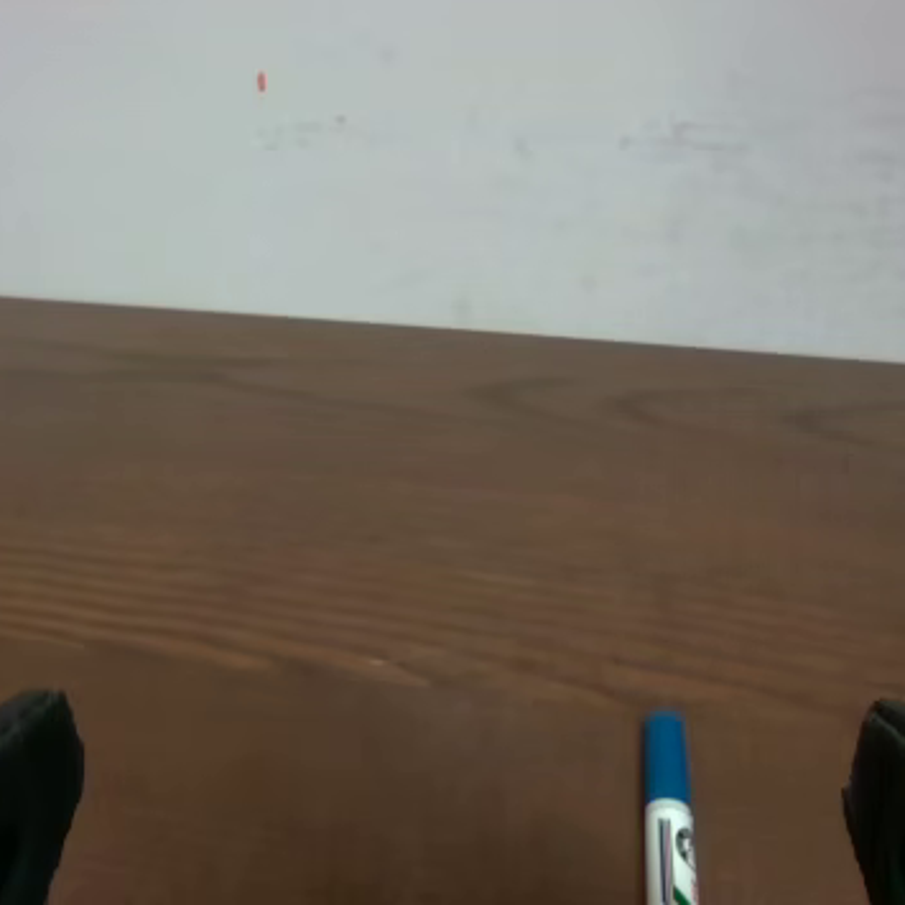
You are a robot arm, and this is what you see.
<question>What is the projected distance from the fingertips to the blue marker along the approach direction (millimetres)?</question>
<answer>109</answer>
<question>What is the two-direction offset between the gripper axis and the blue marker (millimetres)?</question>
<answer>right: 67, down: 148</answer>
